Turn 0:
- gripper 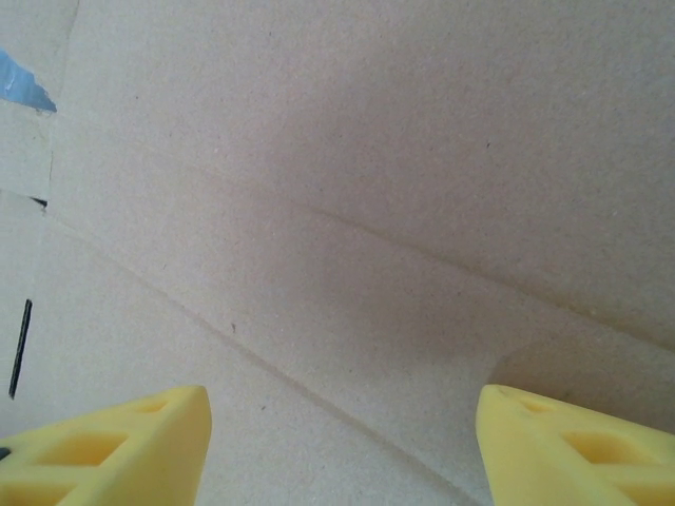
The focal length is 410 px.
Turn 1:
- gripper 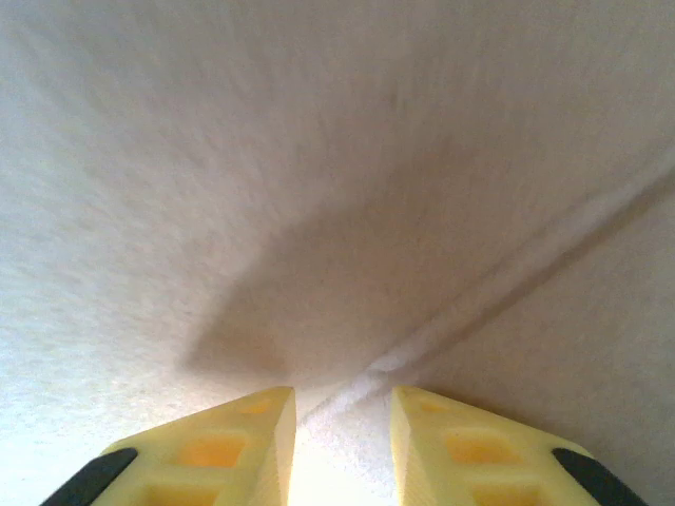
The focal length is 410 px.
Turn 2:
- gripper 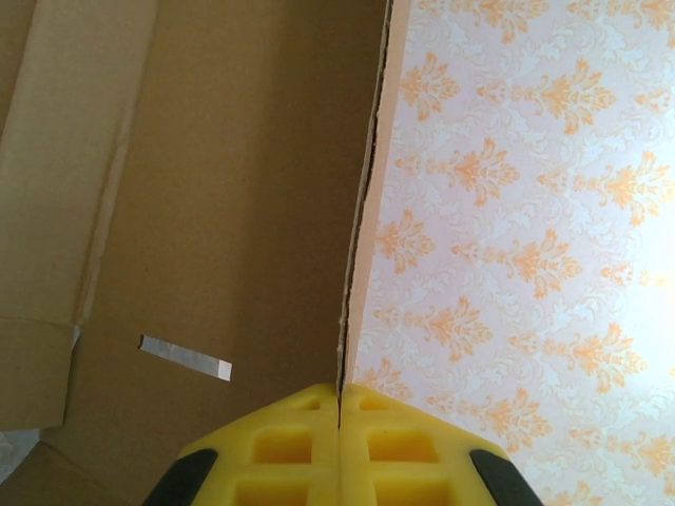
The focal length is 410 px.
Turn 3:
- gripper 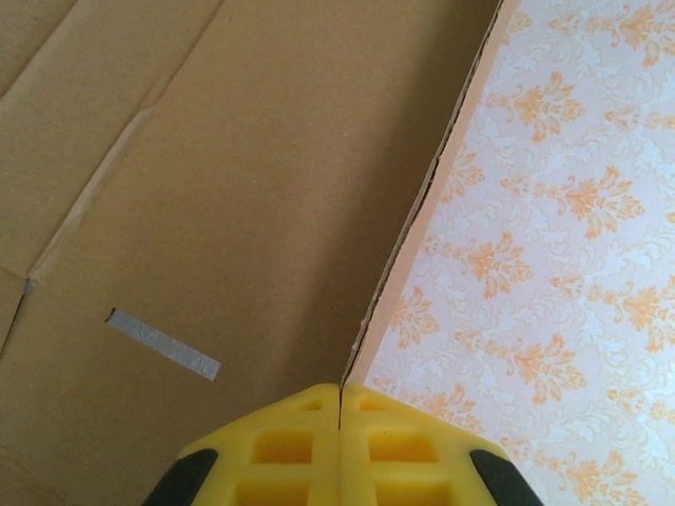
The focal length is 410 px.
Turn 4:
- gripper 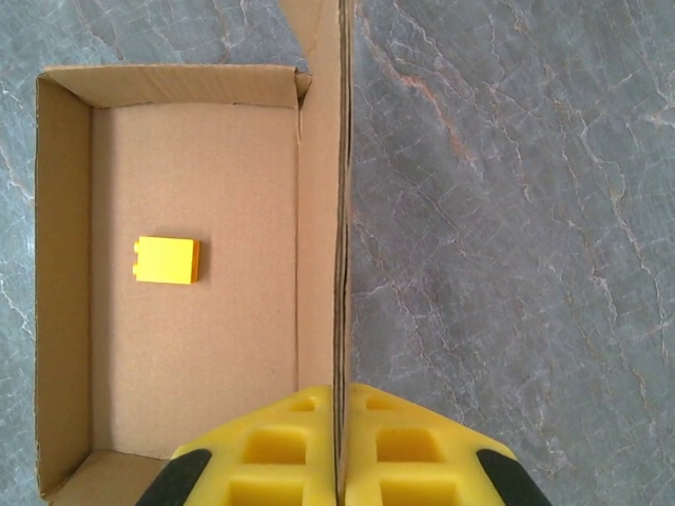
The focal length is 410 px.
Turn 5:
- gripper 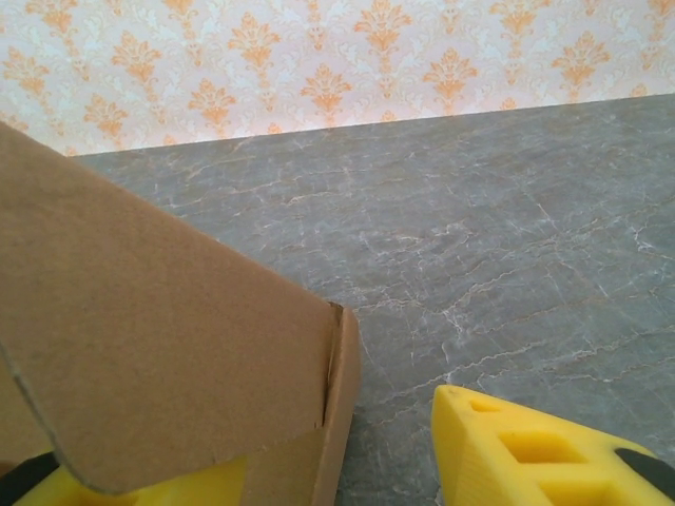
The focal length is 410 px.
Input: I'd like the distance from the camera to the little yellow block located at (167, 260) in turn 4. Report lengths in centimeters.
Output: 29.0
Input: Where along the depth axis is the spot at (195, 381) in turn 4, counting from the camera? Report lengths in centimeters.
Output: 30.1
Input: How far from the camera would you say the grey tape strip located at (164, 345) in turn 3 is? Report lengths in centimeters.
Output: 13.0
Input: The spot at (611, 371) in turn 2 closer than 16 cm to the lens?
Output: no
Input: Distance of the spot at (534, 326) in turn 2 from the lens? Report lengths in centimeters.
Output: 36.1
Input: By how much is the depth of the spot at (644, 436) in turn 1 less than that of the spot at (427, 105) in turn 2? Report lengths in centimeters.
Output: 30.2
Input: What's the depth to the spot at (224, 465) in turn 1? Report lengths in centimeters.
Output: 7.1
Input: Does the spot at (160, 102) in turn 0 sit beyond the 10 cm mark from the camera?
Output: yes
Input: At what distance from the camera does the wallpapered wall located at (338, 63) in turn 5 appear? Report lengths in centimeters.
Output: 46.8
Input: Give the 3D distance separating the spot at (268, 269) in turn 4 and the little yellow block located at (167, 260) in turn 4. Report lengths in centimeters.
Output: 7.1
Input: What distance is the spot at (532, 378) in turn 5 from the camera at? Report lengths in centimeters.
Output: 20.7
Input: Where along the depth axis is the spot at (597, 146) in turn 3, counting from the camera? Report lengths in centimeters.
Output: 33.5
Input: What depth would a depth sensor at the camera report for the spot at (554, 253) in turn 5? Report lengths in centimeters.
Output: 27.4
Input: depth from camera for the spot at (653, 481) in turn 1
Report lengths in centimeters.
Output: 7.0
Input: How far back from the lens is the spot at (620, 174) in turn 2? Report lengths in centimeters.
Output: 33.7
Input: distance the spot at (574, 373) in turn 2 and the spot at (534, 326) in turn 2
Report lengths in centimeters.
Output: 5.2
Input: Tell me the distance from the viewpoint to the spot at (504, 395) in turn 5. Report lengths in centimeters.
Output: 20.2
